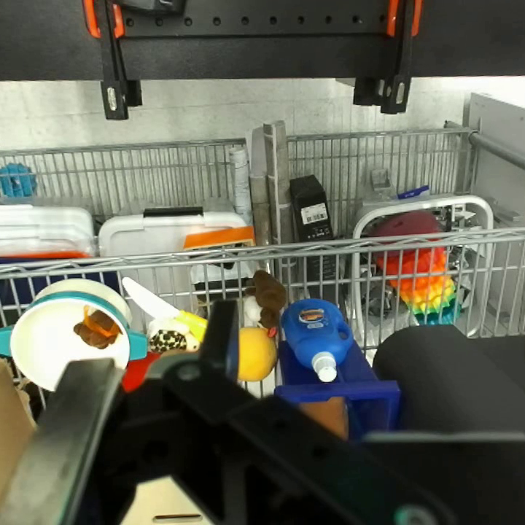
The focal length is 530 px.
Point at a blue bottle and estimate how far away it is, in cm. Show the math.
Position in the image: (318, 334)
Endpoints: (293, 352), (346, 323)
Span in the image = sqrt((346 - 293)^2 + (352 - 323)^2) = 60 px
True span ≈ 7.0 cm
Depth = focal length * true span / span in the image = 530 * 7.0 / 60 = 61.8 cm
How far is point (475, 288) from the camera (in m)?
1.165
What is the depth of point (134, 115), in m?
1.228
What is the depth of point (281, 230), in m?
1.172
